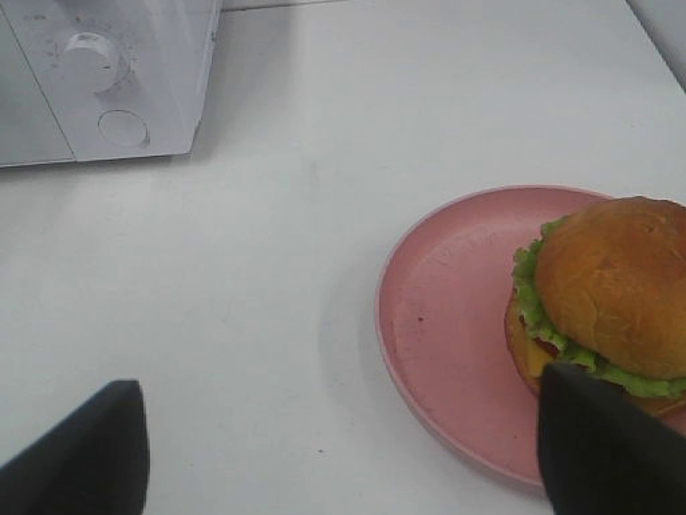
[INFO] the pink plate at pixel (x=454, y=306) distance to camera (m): 0.427
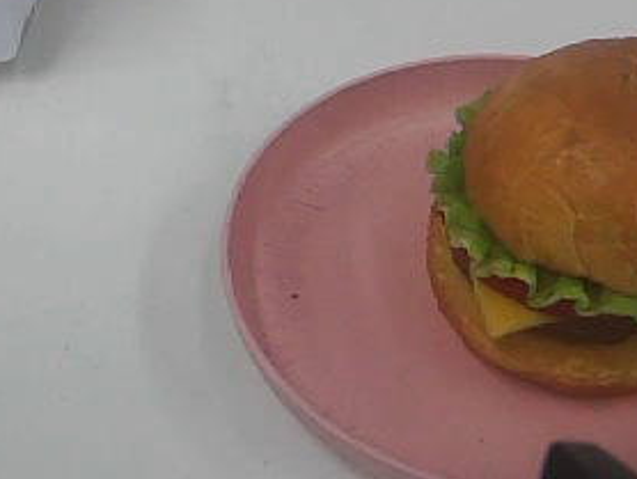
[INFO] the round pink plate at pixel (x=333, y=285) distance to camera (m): 0.439
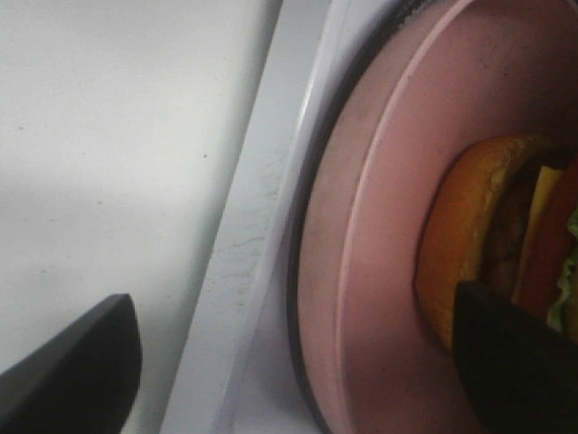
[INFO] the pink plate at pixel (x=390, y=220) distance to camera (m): 0.209
